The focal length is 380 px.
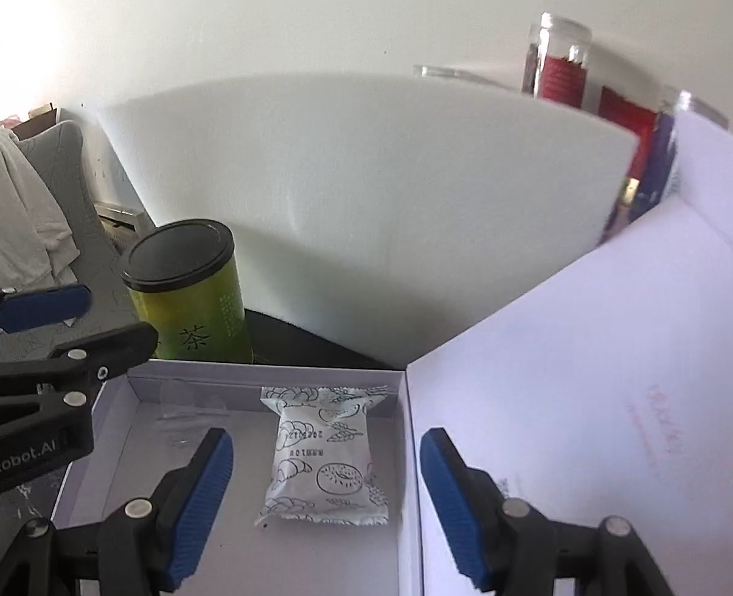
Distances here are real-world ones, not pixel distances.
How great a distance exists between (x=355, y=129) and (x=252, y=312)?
0.239 metres

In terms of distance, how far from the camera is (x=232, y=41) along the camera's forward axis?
0.421m

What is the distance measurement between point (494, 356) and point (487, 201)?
87mm

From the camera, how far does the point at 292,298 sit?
315mm

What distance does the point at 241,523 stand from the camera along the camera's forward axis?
20.7 centimetres

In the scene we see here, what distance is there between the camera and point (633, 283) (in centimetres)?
16.3

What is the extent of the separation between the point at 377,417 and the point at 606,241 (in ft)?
0.676

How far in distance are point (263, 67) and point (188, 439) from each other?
1.523 ft

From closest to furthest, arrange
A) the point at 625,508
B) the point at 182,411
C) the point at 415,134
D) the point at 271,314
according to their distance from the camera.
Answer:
the point at 625,508, the point at 415,134, the point at 182,411, the point at 271,314

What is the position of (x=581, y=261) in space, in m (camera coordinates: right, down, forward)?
(0.129, -0.024, 0.197)

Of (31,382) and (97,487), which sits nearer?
(31,382)

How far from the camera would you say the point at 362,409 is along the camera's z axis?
236mm

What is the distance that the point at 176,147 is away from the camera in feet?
0.718

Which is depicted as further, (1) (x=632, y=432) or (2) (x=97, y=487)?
(2) (x=97, y=487)

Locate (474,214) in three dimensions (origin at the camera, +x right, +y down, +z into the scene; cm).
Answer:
(6.2, -4.8, 20.4)

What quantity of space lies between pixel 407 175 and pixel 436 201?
22 mm

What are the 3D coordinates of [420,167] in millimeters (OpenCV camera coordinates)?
(30, -71, 194)

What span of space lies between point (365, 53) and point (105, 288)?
0.724m

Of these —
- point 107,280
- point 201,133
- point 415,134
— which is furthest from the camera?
point 107,280

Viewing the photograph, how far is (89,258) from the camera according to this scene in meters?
0.672

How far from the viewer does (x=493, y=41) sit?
11.91 inches

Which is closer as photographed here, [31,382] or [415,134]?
[31,382]

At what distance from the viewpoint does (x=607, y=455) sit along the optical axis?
12.7 cm
